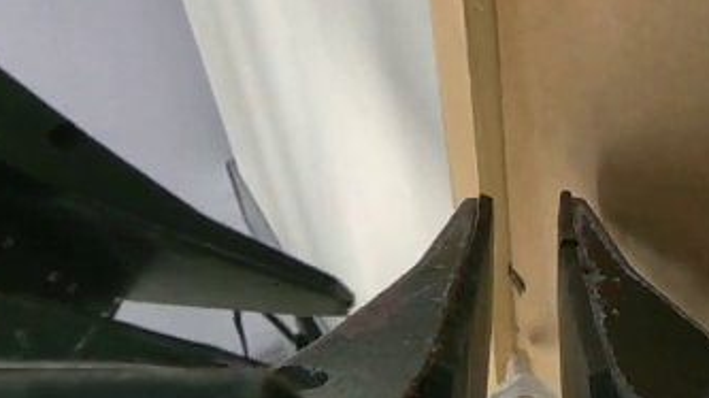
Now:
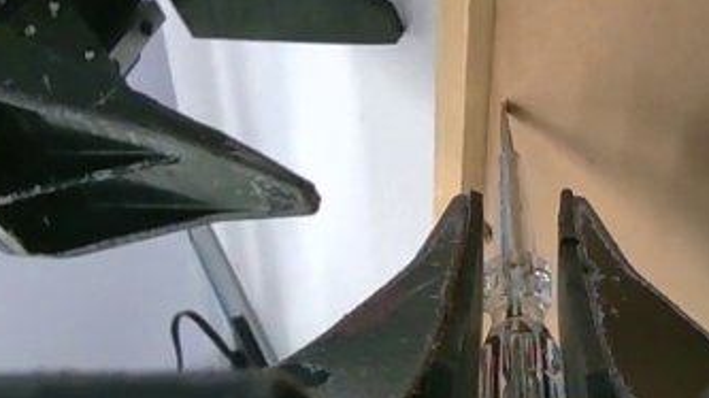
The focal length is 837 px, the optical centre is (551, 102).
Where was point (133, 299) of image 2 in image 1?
hidden
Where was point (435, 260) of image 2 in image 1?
on the gripper
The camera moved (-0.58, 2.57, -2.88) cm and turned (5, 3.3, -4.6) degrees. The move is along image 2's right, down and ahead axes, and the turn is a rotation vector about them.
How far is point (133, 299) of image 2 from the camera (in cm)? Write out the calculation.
Match in image 1: hidden, so can't triangulate
Depth by eye: about 90.1 cm
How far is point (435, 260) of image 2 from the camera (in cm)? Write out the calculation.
Match in image 1: it moves with the camera, so can't triangulate
Depth by eye: about 11.4 cm
